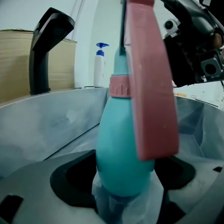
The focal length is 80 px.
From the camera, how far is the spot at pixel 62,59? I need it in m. 0.249 m
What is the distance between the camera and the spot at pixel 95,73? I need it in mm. 272 mm
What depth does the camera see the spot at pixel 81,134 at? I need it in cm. 23.6 cm
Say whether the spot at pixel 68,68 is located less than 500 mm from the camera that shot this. Yes
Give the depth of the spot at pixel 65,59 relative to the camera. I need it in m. 0.256 m
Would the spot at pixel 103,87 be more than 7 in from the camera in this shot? Yes
